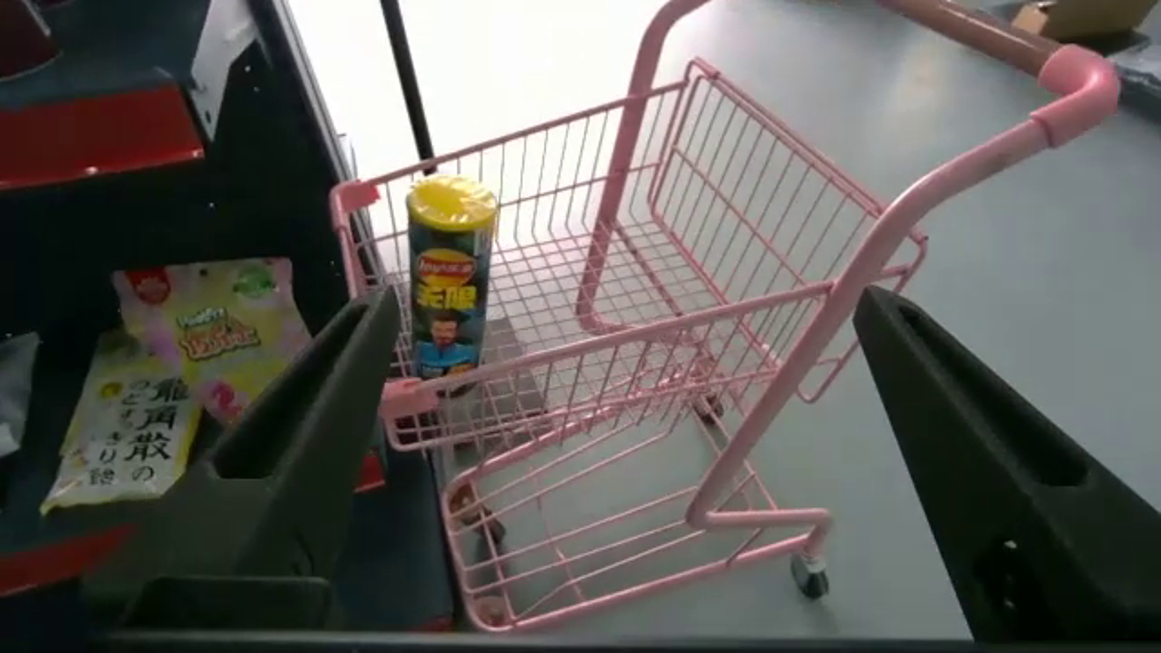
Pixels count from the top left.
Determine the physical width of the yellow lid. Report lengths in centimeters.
6.5
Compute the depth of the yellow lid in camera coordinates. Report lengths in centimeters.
45.3
